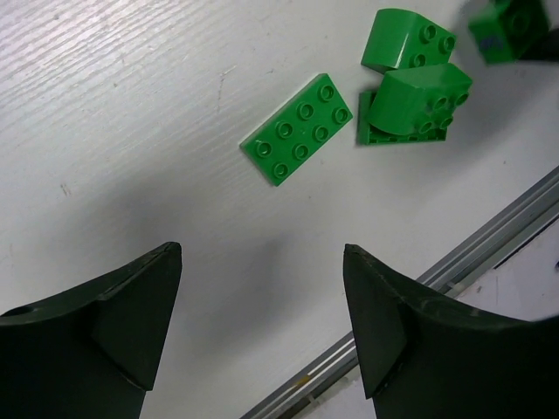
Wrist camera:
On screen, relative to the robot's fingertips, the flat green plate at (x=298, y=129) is higher.
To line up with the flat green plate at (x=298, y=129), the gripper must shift right.
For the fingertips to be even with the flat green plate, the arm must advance 7.8 cm.
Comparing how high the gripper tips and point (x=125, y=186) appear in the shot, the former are lower.
